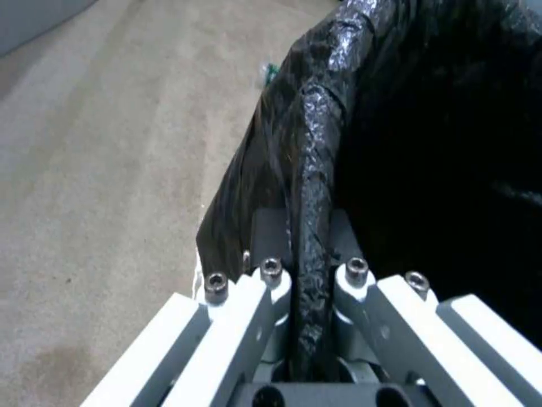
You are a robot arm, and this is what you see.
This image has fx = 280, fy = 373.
Give the depth of the spot at pixel (465, 333) relative to the camera. Roughly is fine.
7 cm
How far is the spot at pixel (191, 268) from where the picture was taken? Roughly is fine.
52 cm
The spot at pixel (79, 303) further away than the spot at pixel (88, 168)? Yes or no?
no
Camera-to-spot at pixel (51, 223) range? Roughly is fine.
49 cm
What distance is the spot at pixel (220, 42) from the camera at? Roughly is fine.
105 cm
